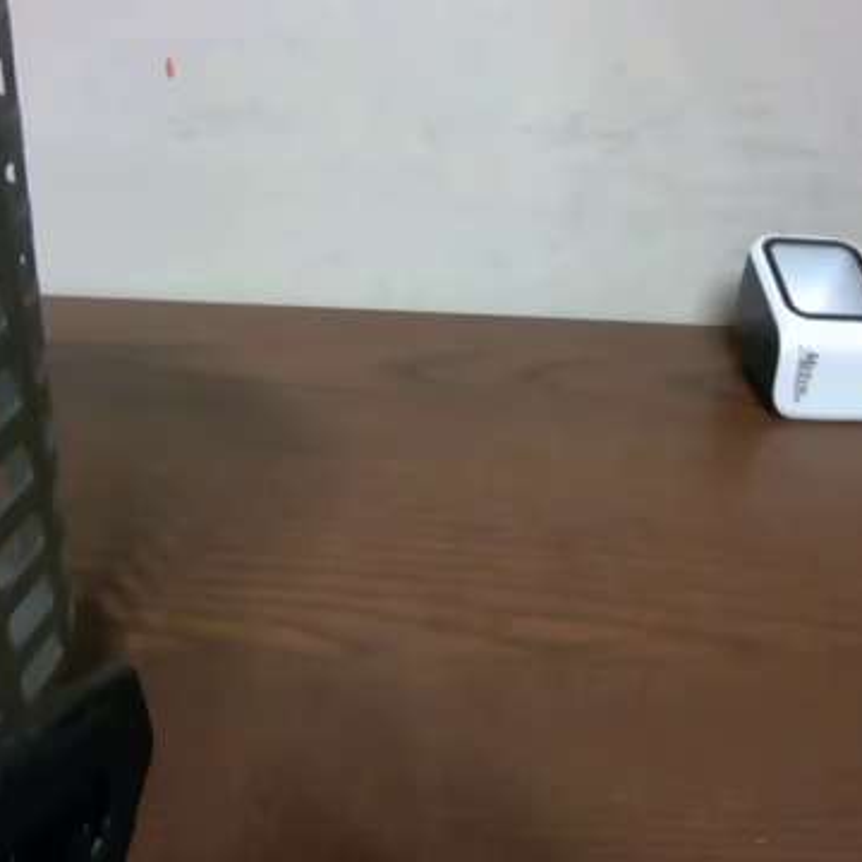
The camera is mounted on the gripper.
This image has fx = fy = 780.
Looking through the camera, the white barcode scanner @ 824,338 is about 47.1 centimeters away.
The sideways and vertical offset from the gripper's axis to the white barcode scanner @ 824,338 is 18.6 centimeters right and 8.4 centimeters down.
